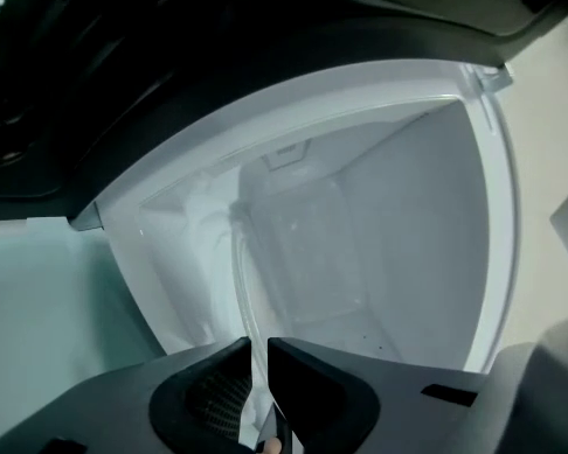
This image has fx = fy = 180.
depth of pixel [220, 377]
~58 mm.
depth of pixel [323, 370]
~58 mm.
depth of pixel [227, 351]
~70 mm.
